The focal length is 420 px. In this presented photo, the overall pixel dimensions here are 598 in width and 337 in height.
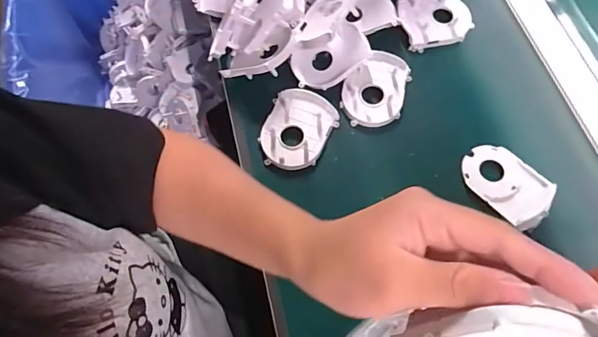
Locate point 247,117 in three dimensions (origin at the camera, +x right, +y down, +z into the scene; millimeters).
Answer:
(-56, -57, 454)

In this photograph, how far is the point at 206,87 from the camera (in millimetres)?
688

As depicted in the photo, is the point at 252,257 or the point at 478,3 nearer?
the point at 252,257

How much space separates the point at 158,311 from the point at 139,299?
20 millimetres

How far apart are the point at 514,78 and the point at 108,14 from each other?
79.4cm

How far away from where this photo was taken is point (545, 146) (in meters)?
0.483

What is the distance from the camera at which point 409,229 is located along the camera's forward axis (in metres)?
0.199

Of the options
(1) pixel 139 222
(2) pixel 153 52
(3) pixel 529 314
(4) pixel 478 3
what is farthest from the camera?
(2) pixel 153 52

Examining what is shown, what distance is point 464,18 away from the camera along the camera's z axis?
1.511 ft

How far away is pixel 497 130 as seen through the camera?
462 millimetres

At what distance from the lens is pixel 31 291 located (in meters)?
0.215

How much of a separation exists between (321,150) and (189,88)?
344 mm

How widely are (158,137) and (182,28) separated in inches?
17.61

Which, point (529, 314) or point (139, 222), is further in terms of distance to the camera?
point (139, 222)

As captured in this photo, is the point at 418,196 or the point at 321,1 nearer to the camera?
the point at 418,196

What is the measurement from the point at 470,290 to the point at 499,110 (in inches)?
13.91

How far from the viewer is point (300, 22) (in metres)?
0.440

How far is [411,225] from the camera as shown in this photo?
0.654ft

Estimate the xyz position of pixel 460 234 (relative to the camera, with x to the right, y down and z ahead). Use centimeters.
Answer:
(7.3, 2.9, 19.2)

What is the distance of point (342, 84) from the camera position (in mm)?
438

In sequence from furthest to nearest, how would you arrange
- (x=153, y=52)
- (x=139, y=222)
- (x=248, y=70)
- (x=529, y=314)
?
(x=153, y=52), (x=248, y=70), (x=139, y=222), (x=529, y=314)

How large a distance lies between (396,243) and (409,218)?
0.54 inches

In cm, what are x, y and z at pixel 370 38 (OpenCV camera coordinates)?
(8.0, -14.6, 45.4)
